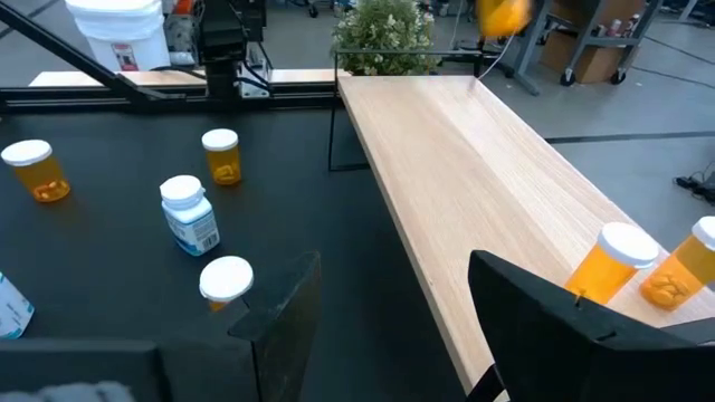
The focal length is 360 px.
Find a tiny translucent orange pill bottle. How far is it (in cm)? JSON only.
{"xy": [678, 278], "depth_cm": 21.3}
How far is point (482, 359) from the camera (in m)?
0.196
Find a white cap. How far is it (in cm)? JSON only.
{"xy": [227, 274], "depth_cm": 31.7}
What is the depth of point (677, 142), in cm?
245.1
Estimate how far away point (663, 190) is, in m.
2.019
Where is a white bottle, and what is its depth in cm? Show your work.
Position in the image: (184, 204)
Opposite edges: (173, 178), (206, 251)
Span in the image = √((206 − 173)² + (251 − 178)²) = 80 px
Physical span ≈ 8.9 cm
Distance = focal length × physical span ÷ span in the image = 360 × 8.9 ÷ 80 = 40.0 cm
